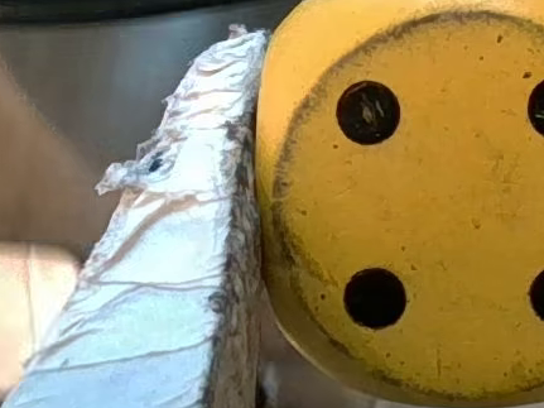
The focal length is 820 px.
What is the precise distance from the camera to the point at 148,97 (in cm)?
87.4

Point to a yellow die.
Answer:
[468,196]

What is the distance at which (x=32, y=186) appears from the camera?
2.803 ft

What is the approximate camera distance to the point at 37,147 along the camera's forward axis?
0.868 meters

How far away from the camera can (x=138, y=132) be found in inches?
34.24

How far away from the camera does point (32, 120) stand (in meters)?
0.878

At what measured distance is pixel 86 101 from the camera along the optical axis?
877 mm
